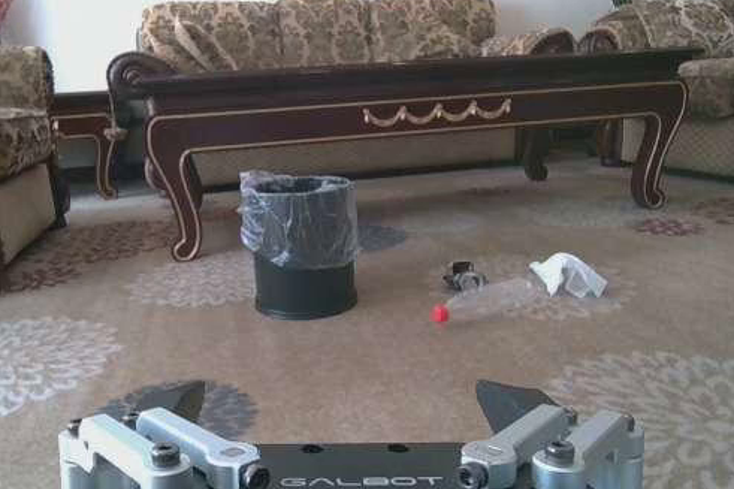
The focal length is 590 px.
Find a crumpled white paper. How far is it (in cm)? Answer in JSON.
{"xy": [571, 274], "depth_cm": 123.4}
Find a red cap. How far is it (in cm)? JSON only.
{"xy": [440, 314], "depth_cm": 108.1}
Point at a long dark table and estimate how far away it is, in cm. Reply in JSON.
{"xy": [429, 93], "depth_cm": 167.9}
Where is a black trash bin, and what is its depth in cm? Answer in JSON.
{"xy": [302, 248], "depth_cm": 114.8}
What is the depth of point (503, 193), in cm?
234.9
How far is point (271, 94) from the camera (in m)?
1.596
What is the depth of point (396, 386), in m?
0.900
